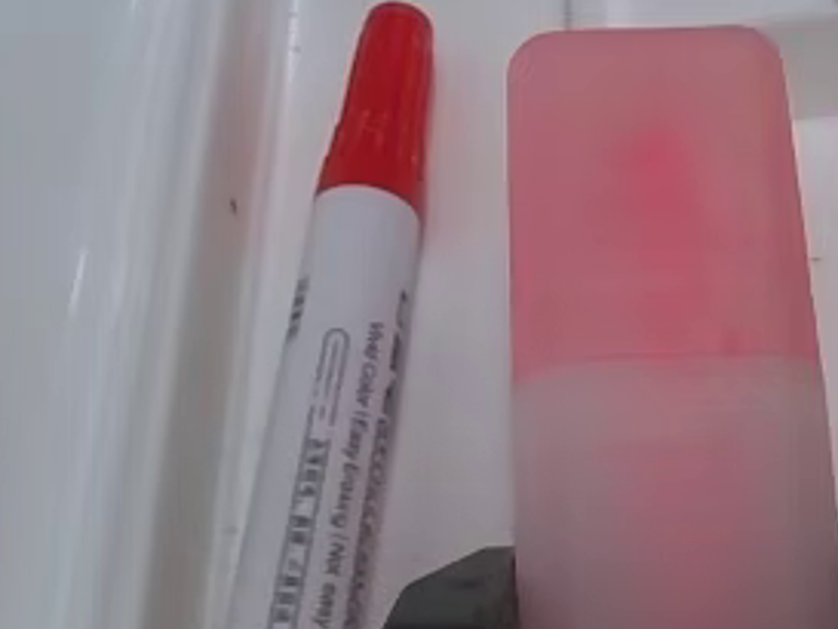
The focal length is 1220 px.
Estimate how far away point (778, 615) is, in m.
0.09
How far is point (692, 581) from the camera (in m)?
0.09
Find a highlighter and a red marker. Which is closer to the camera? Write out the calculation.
Highlighter: at (661, 510), depth ≈ 9.5 cm
Red marker: at (323, 510), depth ≈ 13.1 cm
Depths: 9.5 < 13.1
Closer: highlighter
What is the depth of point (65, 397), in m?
0.14
